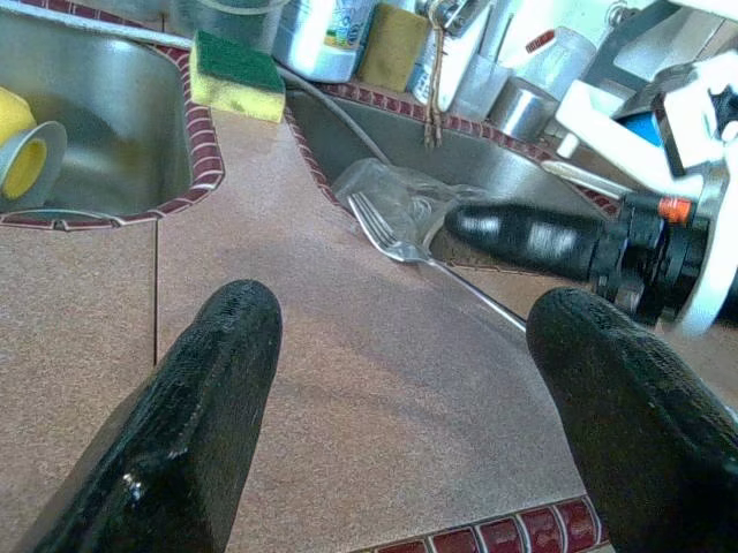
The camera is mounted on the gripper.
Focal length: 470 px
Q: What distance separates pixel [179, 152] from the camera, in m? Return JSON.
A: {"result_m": 0.328}
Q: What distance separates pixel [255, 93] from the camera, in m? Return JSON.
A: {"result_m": 0.342}
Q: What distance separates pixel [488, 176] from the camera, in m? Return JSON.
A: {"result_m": 0.640}
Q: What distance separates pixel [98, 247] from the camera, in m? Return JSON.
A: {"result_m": 0.188}
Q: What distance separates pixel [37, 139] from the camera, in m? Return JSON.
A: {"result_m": 0.373}
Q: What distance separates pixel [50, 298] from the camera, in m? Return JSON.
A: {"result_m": 0.159}
